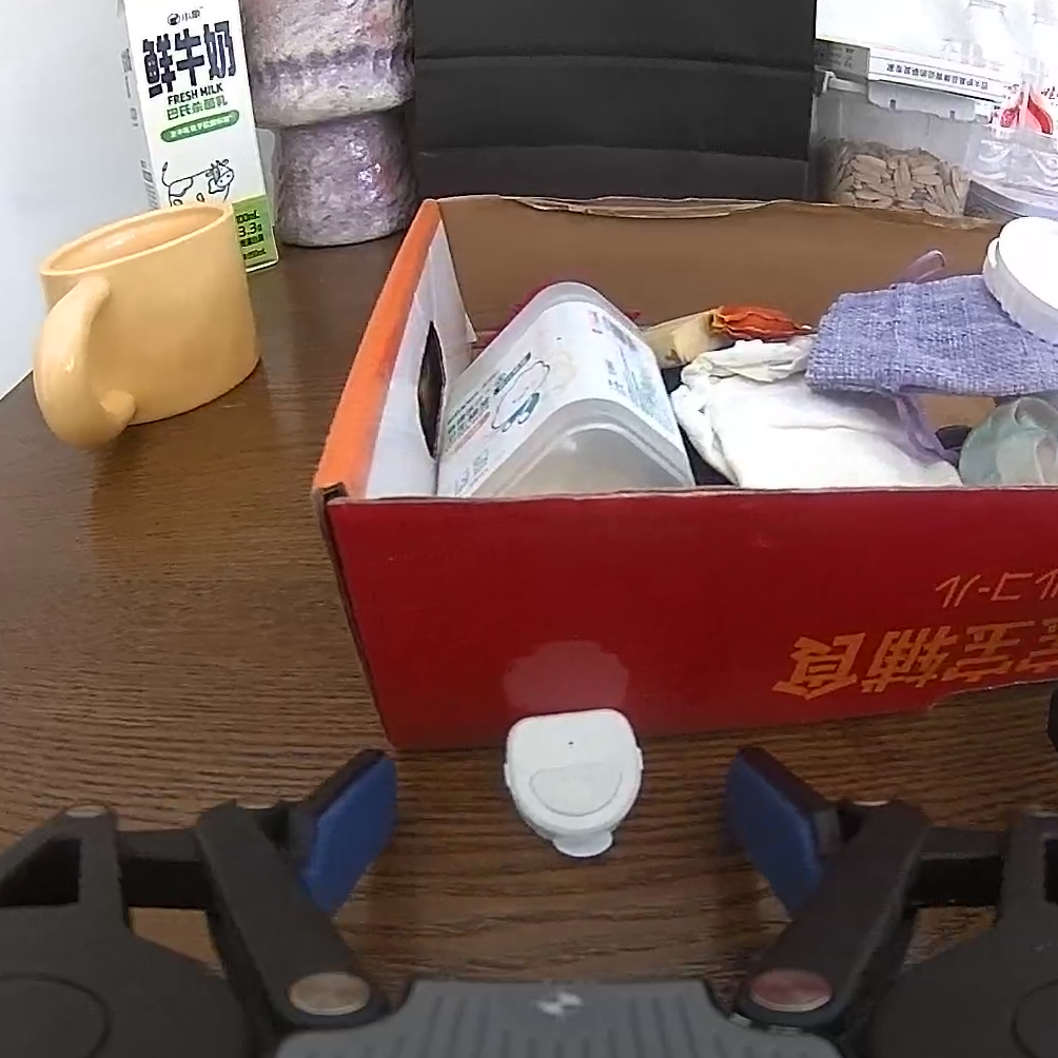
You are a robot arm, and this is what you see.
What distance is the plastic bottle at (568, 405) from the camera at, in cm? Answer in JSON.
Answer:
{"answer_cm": 16.8}
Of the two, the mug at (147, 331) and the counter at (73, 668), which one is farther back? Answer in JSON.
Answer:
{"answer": "mug"}
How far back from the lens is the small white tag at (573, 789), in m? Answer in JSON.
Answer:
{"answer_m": 0.154}
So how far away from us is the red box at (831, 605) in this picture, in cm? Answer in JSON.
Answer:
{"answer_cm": 14.7}
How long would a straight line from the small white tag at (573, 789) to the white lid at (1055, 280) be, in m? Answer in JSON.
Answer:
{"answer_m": 0.184}
